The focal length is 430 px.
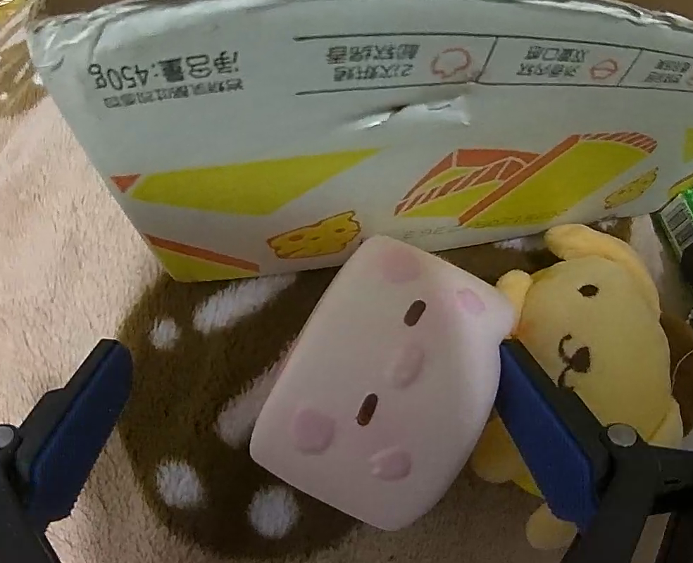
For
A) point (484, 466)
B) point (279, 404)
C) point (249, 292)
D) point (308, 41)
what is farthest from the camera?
point (249, 292)

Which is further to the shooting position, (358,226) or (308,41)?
(358,226)

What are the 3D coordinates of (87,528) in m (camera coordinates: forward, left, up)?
(0.113, 0.085, -0.090)

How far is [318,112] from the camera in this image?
0.075 m

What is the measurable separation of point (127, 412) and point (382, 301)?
0.095 metres

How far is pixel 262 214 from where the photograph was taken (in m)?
0.108

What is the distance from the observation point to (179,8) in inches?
1.87

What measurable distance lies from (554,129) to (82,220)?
0.172m

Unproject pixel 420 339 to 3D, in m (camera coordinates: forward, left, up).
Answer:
(0.100, -0.017, -0.014)

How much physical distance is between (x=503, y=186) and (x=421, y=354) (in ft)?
0.180

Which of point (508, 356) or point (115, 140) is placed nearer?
point (115, 140)

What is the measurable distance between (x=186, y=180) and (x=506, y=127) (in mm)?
73

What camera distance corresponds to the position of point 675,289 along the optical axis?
0.540 ft

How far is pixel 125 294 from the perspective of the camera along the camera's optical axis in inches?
5.73

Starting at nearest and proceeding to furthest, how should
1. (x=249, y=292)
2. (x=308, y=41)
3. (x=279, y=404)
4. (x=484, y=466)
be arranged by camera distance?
(x=308, y=41) → (x=279, y=404) → (x=484, y=466) → (x=249, y=292)

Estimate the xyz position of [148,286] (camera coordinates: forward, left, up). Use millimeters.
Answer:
(148, 72, -3)

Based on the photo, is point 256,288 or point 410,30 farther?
point 256,288

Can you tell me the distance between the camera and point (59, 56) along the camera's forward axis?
0.049m

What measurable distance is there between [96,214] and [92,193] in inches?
0.47

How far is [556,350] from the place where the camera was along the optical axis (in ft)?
0.385

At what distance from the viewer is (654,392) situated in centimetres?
10.1

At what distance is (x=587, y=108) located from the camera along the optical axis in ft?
0.286

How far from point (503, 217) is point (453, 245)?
0.074 ft
